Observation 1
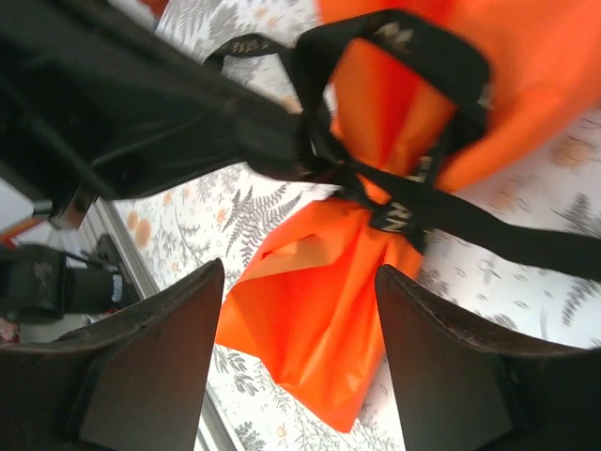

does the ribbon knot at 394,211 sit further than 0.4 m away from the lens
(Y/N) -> N
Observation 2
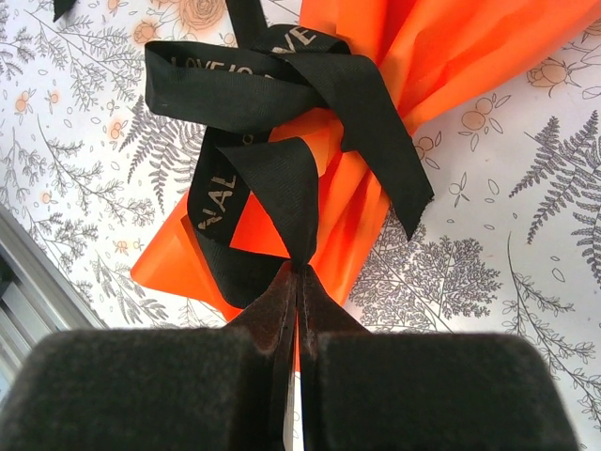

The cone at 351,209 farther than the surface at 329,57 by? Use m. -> I'd say 0.047 m.
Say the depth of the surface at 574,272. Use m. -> Depth: 0.201 m.
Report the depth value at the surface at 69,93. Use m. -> Its depth is about 0.321 m.
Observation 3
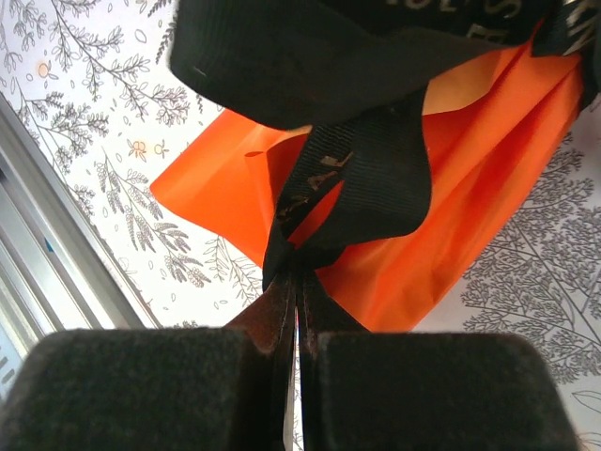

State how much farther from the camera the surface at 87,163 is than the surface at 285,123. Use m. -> 0.164 m, approximately.
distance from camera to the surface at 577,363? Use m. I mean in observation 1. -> Close to 0.044 m.
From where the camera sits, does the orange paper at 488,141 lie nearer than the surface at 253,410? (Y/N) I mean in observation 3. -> N
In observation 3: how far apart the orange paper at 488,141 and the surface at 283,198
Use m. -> Approximately 0.068 m.
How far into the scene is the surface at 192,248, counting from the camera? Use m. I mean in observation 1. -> The depth is 0.422 m.
